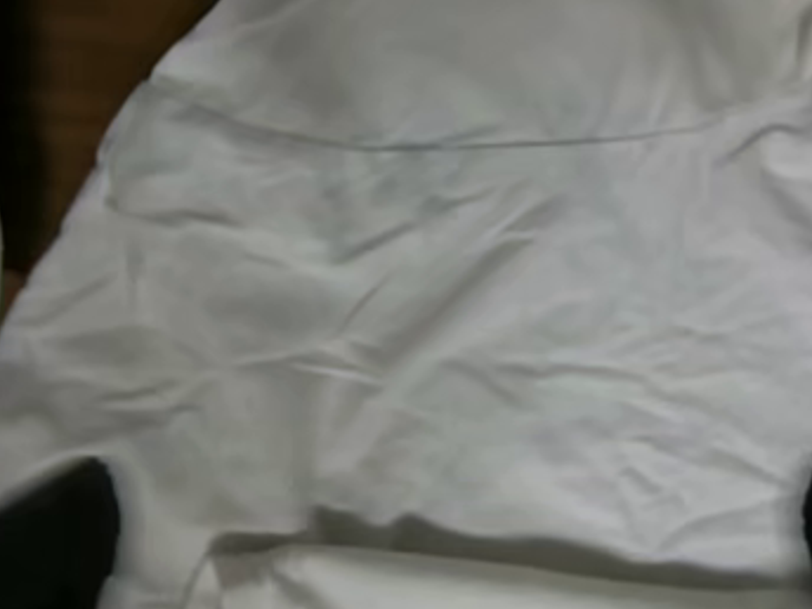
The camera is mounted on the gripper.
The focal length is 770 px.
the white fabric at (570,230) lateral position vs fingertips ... 35 millimeters right.
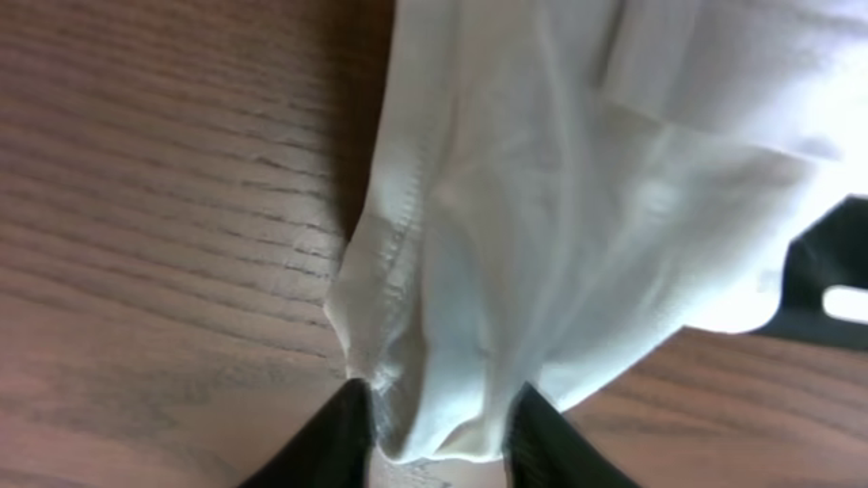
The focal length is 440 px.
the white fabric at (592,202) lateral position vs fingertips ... 32 millimeters right.
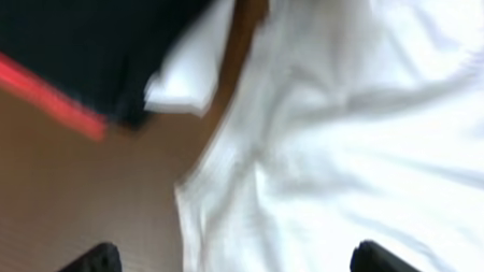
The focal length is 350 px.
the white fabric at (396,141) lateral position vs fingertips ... 131 millimeters right.
